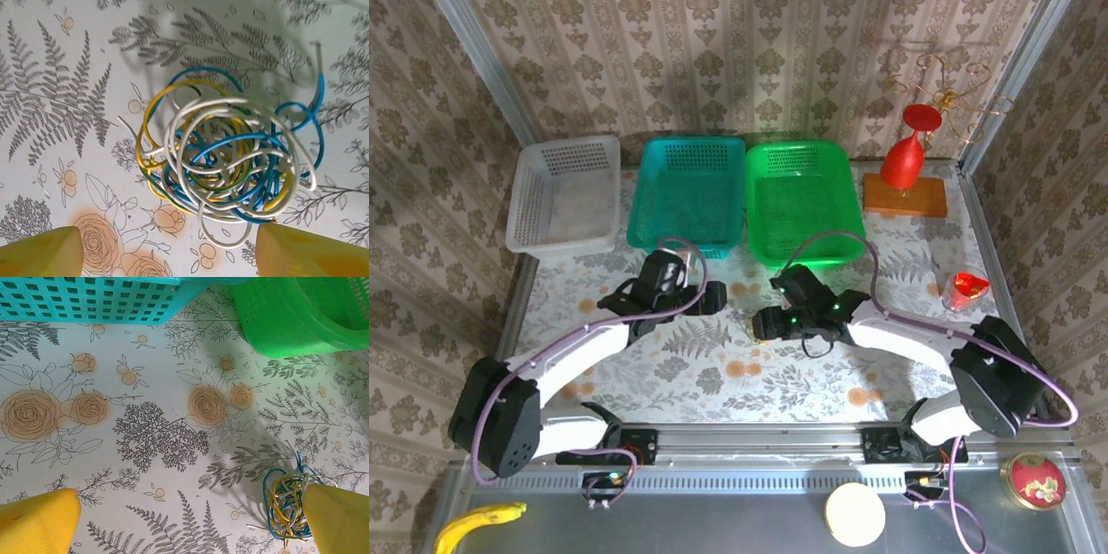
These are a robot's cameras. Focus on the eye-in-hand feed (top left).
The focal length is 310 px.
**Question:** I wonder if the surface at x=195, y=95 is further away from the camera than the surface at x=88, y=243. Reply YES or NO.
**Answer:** NO.

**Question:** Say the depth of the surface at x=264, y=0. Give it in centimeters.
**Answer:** I'd say 14.7 cm.

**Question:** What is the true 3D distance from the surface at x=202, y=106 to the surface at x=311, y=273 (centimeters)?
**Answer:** I get 7.6 cm.

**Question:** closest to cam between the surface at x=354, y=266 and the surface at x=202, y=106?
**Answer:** The surface at x=354, y=266, it seems.

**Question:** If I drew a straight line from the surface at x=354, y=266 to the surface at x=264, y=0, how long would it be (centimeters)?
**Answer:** Looks like 11.9 cm.

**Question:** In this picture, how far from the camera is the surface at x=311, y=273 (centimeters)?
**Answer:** Looks like 6.6 cm.

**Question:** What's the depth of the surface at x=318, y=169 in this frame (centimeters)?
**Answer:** Its depth is about 14.4 cm.

